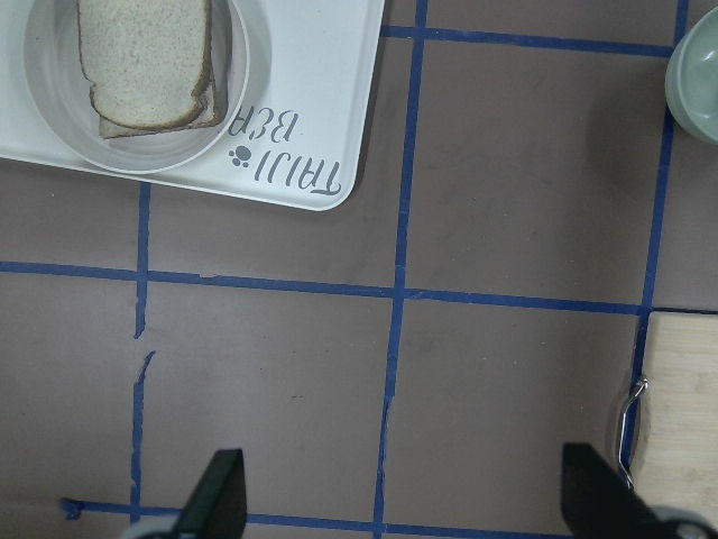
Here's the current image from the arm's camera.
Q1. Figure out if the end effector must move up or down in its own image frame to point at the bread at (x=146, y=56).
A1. Up.

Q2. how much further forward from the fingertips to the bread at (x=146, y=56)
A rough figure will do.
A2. 12 inches.

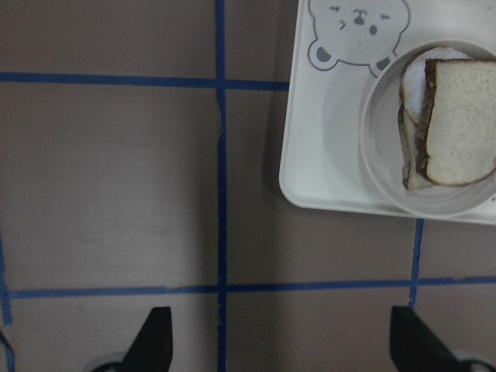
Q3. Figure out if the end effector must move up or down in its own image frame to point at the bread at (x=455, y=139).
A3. Up.

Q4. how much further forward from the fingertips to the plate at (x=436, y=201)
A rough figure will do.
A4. 11 inches.

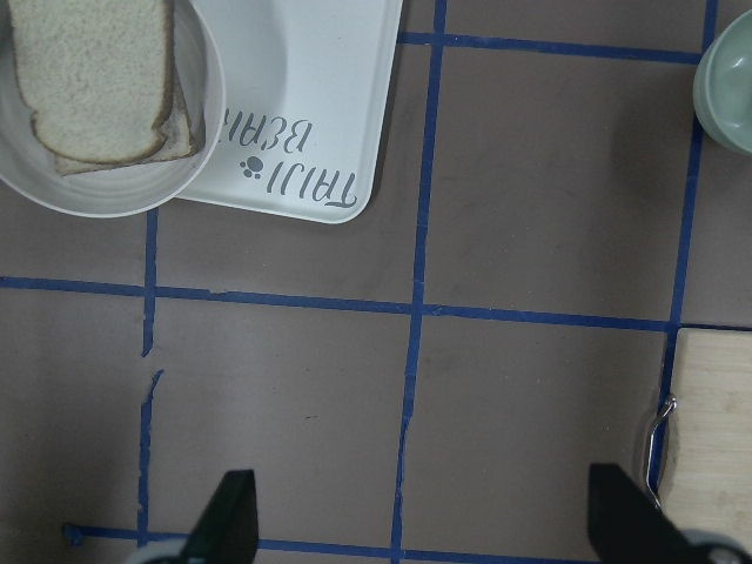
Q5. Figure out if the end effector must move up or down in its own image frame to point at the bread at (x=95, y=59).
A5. Up.

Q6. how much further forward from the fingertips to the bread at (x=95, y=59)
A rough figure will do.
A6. 11 inches.

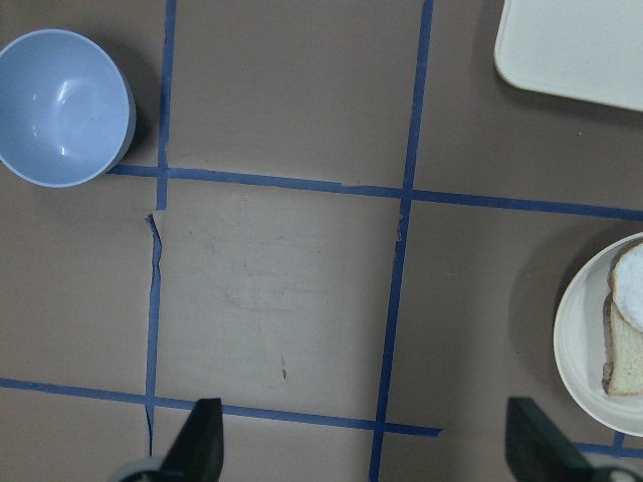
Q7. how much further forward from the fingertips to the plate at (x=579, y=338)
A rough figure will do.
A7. 11 inches.

